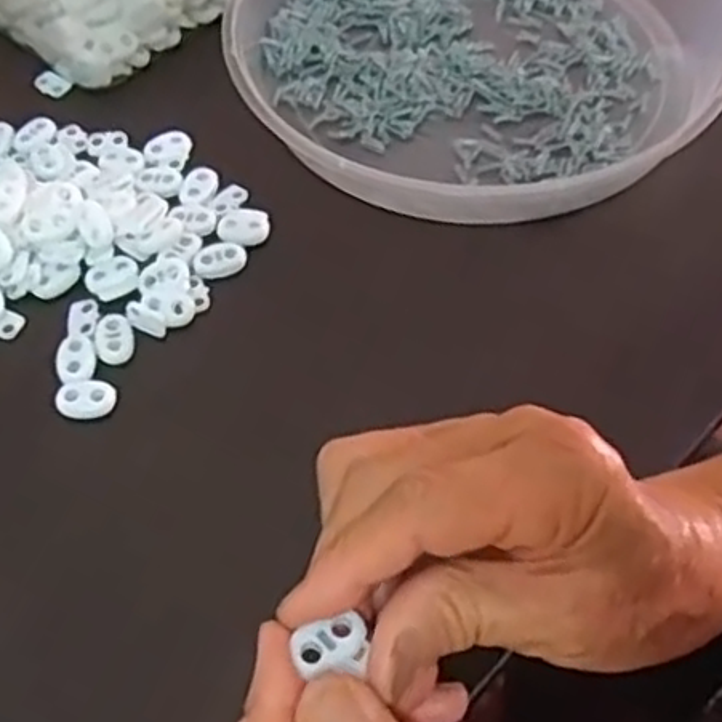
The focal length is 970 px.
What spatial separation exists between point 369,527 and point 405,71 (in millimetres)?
282

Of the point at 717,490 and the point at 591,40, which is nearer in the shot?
the point at 717,490

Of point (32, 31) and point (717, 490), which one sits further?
point (32, 31)

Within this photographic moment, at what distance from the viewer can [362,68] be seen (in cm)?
47.3

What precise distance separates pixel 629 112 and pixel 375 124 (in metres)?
0.119

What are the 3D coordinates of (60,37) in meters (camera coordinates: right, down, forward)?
(-0.146, -0.157, 0.458)

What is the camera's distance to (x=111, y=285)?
40.4cm

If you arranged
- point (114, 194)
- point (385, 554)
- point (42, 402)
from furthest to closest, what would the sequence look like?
point (114, 194) > point (42, 402) > point (385, 554)

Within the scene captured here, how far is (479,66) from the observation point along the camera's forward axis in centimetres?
47.0

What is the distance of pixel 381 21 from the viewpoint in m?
0.493

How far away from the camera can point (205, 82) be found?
0.475m

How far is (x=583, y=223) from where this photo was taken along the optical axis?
41.8 centimetres

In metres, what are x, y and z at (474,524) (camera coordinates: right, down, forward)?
(0.028, 0.040, 0.243)

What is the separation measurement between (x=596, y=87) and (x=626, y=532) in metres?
0.278

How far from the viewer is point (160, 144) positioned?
0.446 metres

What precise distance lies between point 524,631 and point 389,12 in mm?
349

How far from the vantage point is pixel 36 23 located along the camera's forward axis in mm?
465

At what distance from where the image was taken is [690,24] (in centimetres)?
47.6

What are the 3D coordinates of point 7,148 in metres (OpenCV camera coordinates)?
(-0.168, -0.101, 0.450)

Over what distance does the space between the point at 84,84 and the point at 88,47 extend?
0.019 metres

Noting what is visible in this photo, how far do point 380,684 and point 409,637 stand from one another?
0.043 ft

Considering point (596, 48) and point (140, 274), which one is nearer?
point (140, 274)

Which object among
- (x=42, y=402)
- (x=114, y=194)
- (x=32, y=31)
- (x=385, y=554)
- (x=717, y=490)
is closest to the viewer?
(x=385, y=554)
